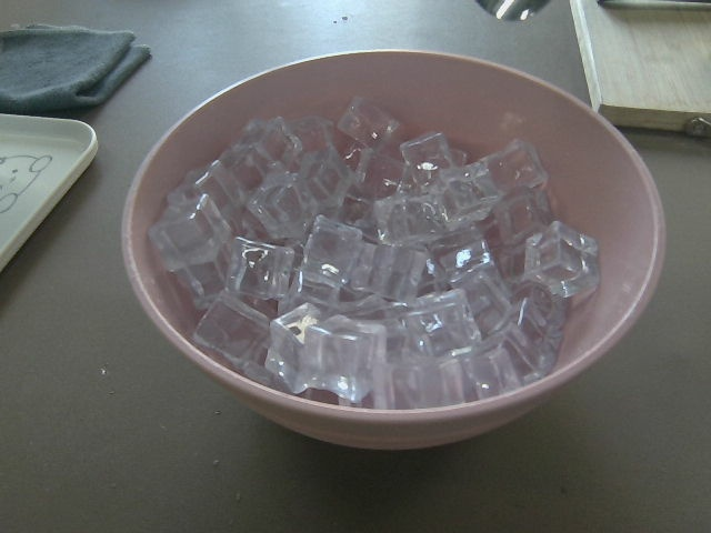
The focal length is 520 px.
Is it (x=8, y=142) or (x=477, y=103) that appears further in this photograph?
(x=8, y=142)

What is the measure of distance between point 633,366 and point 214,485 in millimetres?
208

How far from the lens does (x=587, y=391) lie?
0.250 meters

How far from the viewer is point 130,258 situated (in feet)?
0.612

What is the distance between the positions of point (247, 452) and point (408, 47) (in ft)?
1.258

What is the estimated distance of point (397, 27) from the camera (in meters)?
0.498

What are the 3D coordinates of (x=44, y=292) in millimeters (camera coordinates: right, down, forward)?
(-181, 13, 299)

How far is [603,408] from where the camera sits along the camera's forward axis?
0.801 ft

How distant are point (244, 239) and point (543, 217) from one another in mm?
142

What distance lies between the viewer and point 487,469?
22.7 cm

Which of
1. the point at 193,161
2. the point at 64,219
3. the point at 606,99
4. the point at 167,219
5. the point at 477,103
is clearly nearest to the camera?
the point at 167,219

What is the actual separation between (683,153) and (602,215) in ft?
0.629

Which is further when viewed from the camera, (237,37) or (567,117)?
(237,37)

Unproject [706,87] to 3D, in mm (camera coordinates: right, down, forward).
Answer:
(262, -137, 385)

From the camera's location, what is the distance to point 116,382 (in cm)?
26.1

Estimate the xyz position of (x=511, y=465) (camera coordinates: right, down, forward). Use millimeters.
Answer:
(69, 87, 228)

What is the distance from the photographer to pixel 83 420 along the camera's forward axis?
24.9 cm

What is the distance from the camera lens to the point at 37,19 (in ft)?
1.770

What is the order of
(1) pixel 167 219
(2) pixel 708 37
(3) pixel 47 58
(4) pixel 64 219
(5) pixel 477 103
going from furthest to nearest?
(3) pixel 47 58, (2) pixel 708 37, (4) pixel 64 219, (5) pixel 477 103, (1) pixel 167 219

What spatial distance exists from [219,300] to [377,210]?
90mm

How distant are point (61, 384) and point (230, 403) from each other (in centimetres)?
8.9

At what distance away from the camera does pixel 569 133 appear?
245mm

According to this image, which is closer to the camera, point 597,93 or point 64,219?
point 64,219
